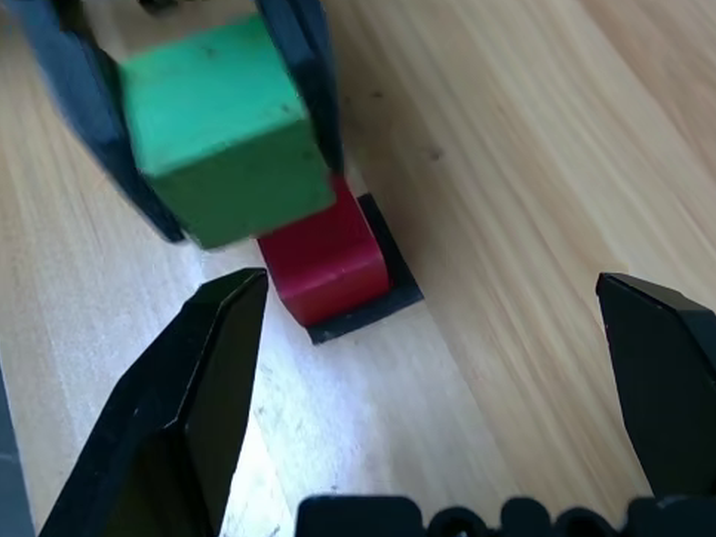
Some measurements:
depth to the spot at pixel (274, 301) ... 9.8 in
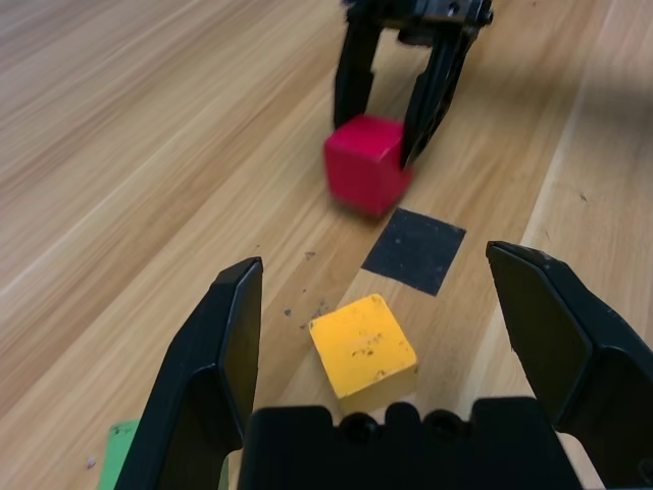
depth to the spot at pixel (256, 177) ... 12.6 in
